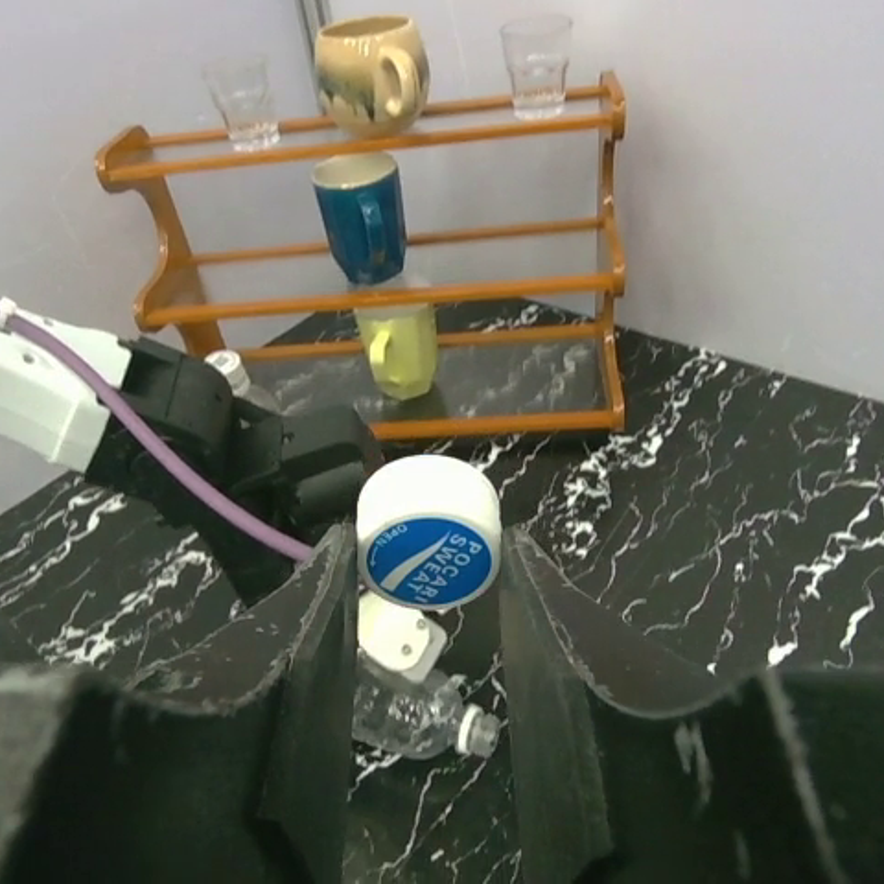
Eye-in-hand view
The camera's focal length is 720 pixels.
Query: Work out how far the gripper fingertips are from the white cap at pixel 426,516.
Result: 19 mm.
